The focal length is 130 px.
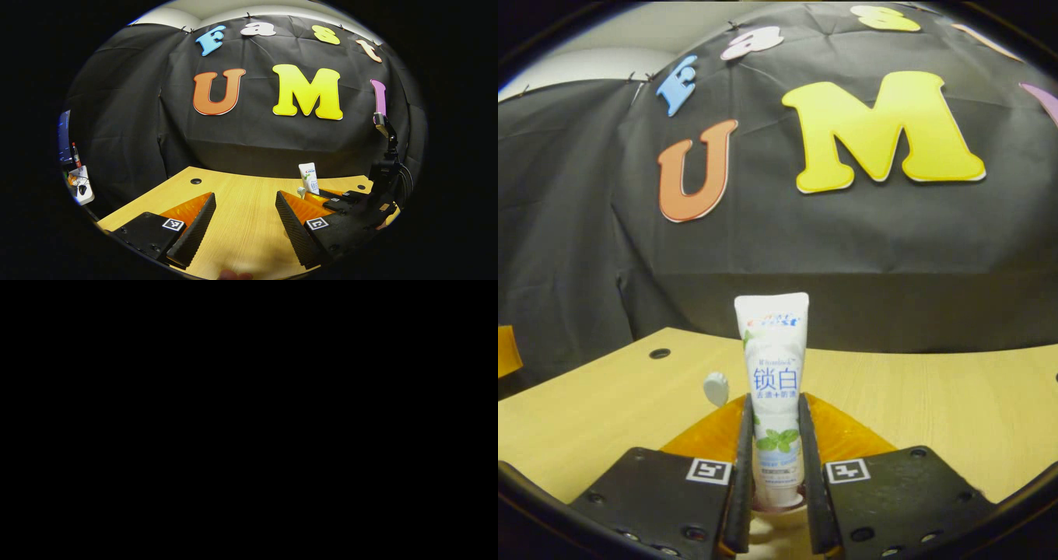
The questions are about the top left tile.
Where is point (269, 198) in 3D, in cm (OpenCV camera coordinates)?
(7.5, 22.1, 40.1)

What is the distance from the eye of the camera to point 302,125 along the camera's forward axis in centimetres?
50.5

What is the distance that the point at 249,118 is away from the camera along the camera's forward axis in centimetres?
53.6

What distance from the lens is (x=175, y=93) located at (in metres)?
0.538

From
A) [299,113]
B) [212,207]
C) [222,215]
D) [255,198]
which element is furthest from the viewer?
[299,113]

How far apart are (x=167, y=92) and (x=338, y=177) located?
106.5 centimetres

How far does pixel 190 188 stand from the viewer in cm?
42.1

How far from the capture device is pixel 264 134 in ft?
1.762

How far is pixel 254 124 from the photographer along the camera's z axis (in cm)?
53.7

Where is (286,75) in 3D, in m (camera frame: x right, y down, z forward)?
(0.174, -0.351, 0.466)

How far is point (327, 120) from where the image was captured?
47.6 centimetres

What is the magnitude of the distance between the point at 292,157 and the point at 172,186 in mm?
534

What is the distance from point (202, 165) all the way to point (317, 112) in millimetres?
640

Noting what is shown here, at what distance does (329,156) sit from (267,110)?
14.90 inches

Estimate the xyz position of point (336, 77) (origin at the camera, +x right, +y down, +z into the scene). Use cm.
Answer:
(44.0, -37.4, 41.4)

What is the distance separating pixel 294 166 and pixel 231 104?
0.439 m

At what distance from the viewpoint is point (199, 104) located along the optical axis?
559 mm

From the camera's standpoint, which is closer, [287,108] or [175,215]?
[175,215]

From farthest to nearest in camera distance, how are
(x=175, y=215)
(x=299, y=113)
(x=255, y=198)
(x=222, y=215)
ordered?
(x=299, y=113) > (x=255, y=198) > (x=222, y=215) > (x=175, y=215)

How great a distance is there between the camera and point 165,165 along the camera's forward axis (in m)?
0.631

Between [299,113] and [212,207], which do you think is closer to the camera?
[212,207]

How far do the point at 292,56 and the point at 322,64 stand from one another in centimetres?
15.9
